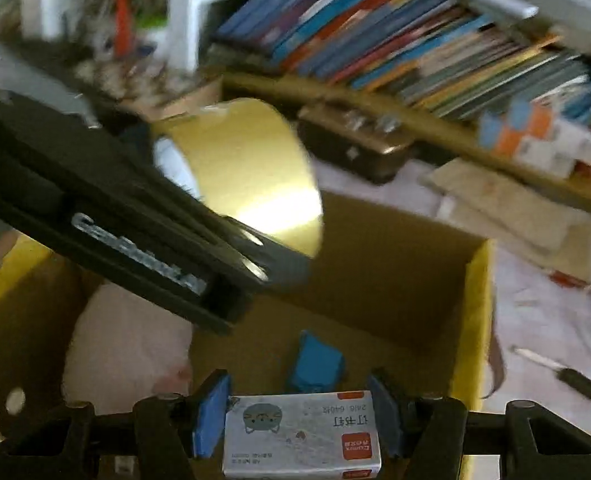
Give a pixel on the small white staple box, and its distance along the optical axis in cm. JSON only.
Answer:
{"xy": [301, 441], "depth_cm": 10.7}

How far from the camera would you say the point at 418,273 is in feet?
0.860

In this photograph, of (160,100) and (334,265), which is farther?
(160,100)

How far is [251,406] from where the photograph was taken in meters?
0.116

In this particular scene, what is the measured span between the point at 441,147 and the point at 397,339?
352 millimetres

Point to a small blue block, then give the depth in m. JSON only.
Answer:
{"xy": [315, 367], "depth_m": 0.258}

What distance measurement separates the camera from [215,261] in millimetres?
94

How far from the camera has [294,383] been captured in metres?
0.253

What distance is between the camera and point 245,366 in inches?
11.14

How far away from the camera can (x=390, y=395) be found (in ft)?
0.329

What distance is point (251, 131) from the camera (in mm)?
152

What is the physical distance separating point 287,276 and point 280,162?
0.042m

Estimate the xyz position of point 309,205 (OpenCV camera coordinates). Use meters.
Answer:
(0.005, -0.013, 0.158)

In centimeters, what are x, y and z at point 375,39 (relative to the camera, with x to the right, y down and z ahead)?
(11.6, -29.8, 56.0)

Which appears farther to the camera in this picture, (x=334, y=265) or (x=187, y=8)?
(x=187, y=8)

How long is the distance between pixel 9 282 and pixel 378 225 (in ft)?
0.711

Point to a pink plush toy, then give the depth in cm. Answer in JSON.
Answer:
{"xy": [125, 344], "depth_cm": 19.2}

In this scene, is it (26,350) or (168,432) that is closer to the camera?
(168,432)

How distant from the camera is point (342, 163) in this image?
0.490m

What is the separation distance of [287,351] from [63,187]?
0.241 m
